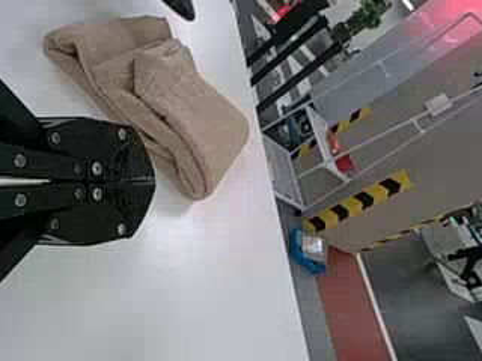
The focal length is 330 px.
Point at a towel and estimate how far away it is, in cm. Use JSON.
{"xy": [119, 56], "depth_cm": 33.7}
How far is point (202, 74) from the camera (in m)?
0.528
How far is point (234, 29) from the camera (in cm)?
76.2
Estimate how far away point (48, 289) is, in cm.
21.0
